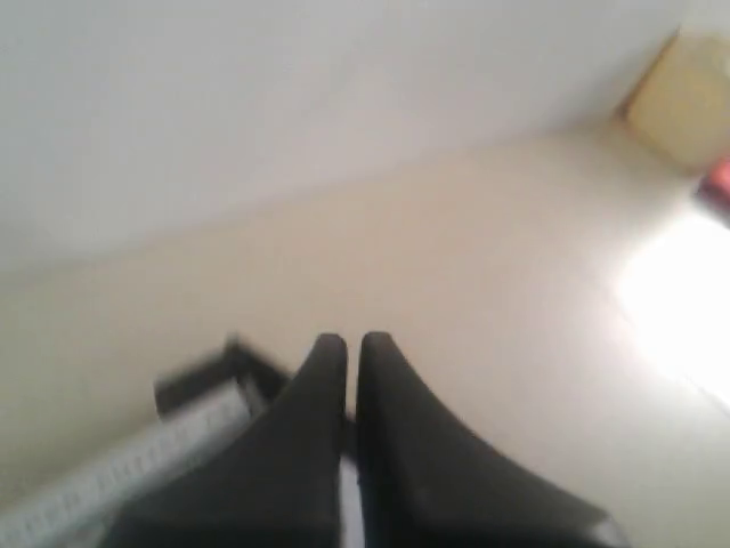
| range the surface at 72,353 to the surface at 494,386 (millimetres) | 293 |
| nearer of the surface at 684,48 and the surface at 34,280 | surface at 34,280 |
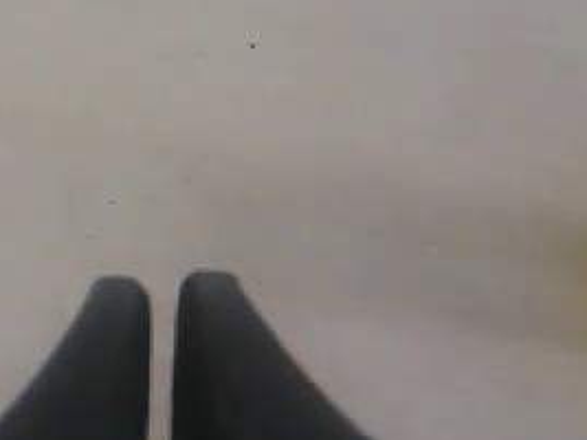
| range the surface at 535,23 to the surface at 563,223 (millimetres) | 146 |
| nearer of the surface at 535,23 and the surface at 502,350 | surface at 502,350 |
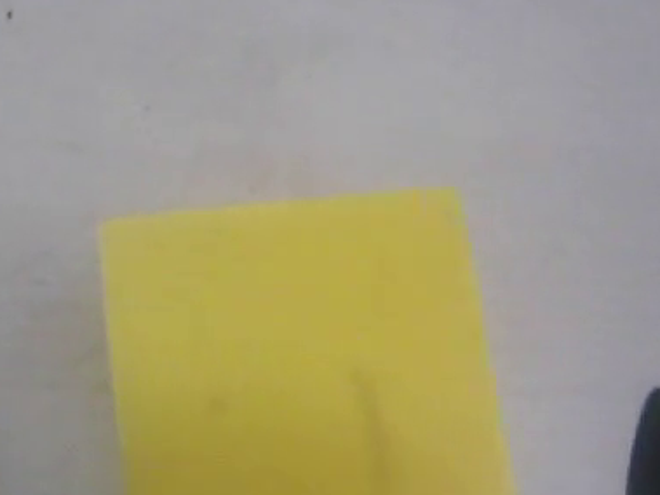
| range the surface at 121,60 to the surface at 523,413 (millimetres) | 124 |
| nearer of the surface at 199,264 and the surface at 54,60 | surface at 199,264 |
